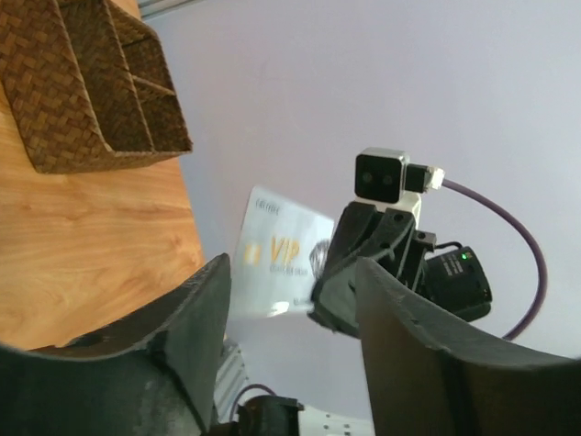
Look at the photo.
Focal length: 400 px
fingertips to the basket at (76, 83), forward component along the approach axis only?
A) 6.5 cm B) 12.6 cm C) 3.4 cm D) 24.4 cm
D
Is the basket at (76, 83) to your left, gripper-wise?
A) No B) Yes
B
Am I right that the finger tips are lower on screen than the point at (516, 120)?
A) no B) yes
B
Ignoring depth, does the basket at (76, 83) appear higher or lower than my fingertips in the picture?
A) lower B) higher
B
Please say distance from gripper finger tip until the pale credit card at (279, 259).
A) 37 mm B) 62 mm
A
